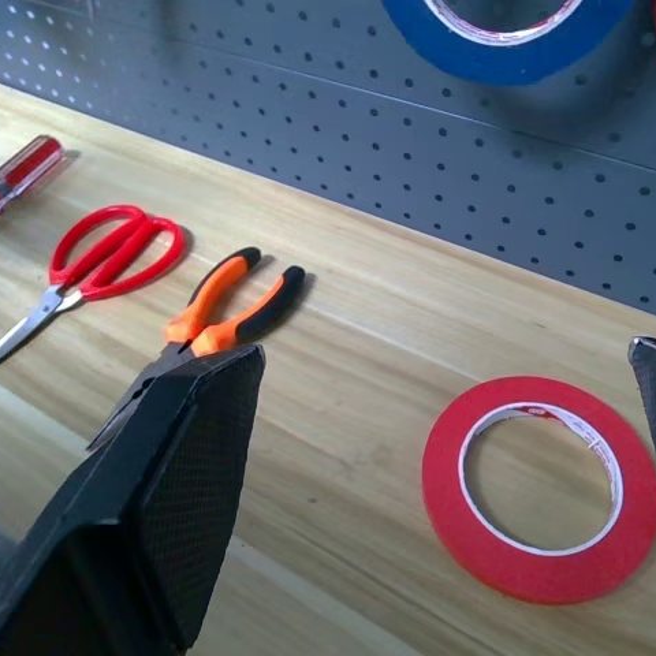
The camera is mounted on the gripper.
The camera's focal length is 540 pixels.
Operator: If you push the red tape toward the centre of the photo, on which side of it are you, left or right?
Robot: Right
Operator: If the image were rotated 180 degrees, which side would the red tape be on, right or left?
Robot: Left
